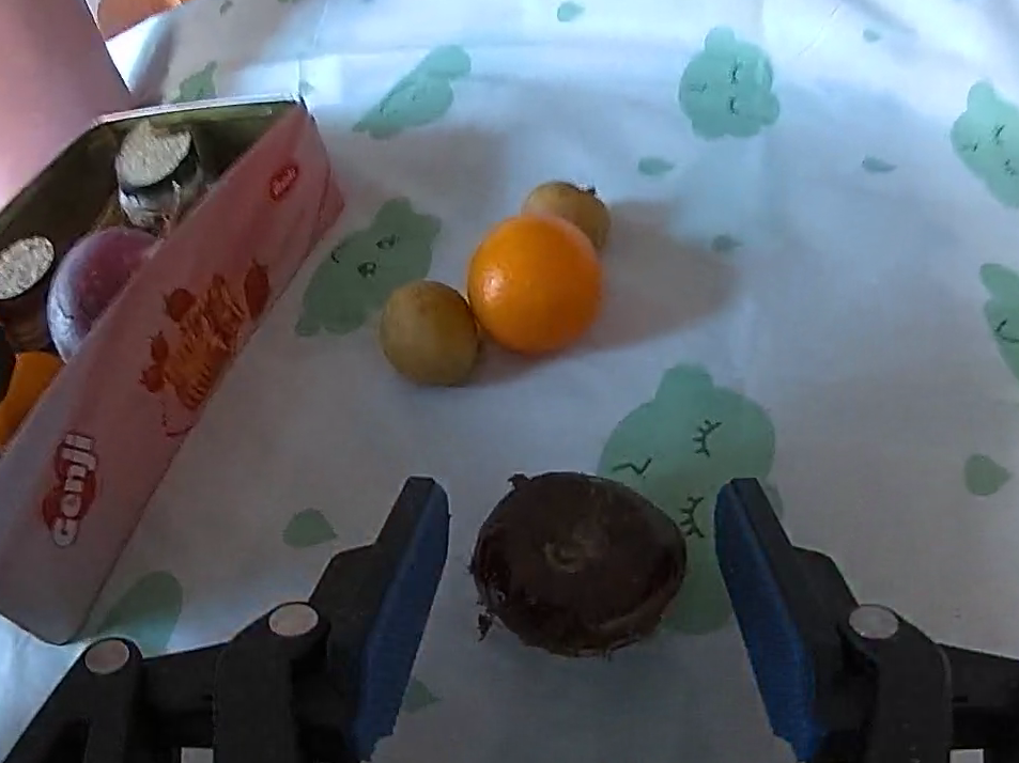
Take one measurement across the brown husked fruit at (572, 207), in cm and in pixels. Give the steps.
Actual size: about 2.6 cm
Opposite edges: (533, 188), (610, 227)
Size in pixels = sqrt((610 - 533)^2 + (227 - 188)^2) = 86 px
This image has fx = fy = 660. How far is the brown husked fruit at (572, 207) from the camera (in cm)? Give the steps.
Depth = focal length * actual size / size in pixels = 660 * 2.6 / 86 = 20.0 cm
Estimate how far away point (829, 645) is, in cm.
7.1
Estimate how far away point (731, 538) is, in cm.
10.3
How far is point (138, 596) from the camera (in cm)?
13.3
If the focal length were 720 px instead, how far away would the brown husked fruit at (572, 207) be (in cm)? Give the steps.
Depth = focal length * actual size / size in pixels = 720 * 2.6 / 86 = 21.8 cm
